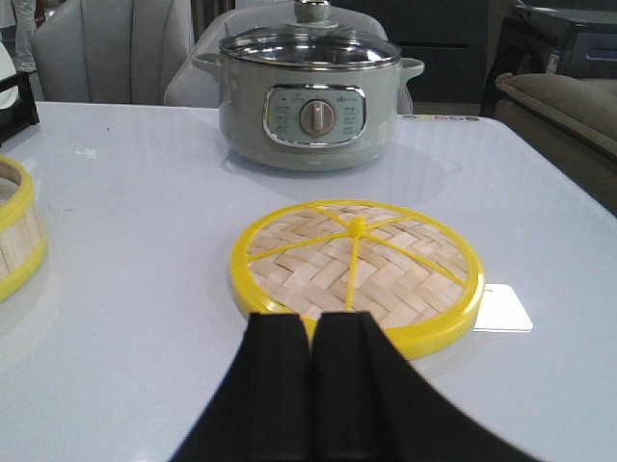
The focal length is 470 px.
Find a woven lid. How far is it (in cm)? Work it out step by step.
Position in the image: (311, 259)
Edges: (237, 241), (480, 300)
Apparent size = √((480 - 237)² + (300 - 241)²) = 250 px
Real size ≈ 21.2 cm
Depth = focal length · real size / apparent size = 470 · 21.2 / 250 = 39.9 cm
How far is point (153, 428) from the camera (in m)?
0.285
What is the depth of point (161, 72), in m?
1.422
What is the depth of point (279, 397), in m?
0.081
